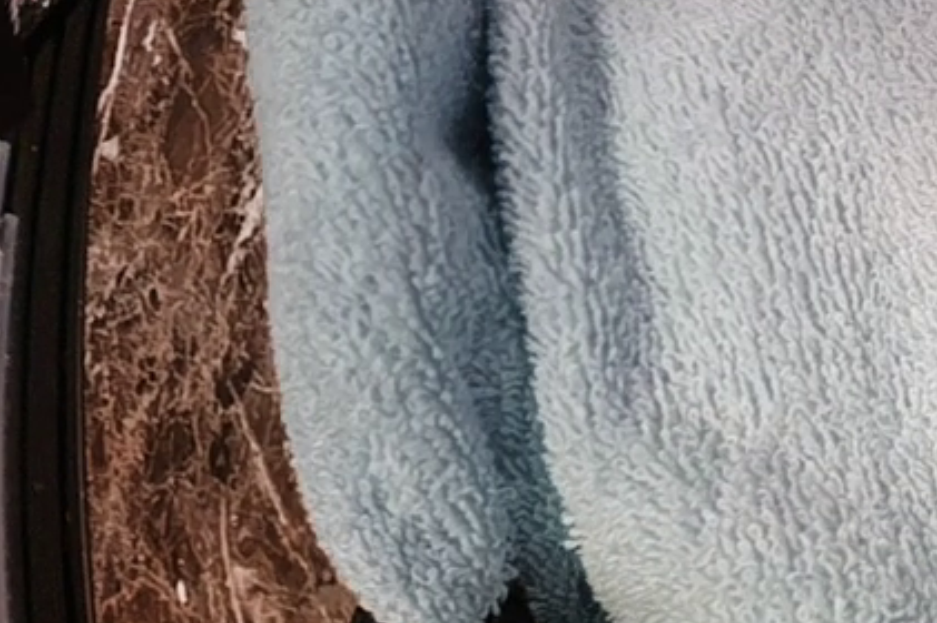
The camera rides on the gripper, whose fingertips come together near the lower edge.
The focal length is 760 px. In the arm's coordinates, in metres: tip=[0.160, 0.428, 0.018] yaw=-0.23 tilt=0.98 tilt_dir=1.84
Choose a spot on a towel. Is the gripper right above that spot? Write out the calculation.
Towel: pixel (722, 263)
Going straight down, the gripper lands at: (500, 601)
Offset right in the image ≈ 0.042 m
Offset up in the image ≈ 0.041 m
Image right, in the arm's axes = (cos(yaw), sin(yaw)) = (cos(-0.23), sin(-0.23)) = (0.974, -0.228)
Image up, in the arm's axes = (-sin(yaw), cos(yaw)) = (0.228, 0.974)
Move = offset right × image right + offset up × image up = 0.042 × (0.974, -0.228) + 0.041 × (0.228, 0.974) = (0.050, 0.030) m
New position = tip + move = (0.160, 0.428) + (0.050, 0.030) = (0.210, 0.458) m
Length of the move = √(0.050² + 0.030²) = 0.058 m
Lined up (within 0.02 m)? 0.058 ≥ 0.02, so no
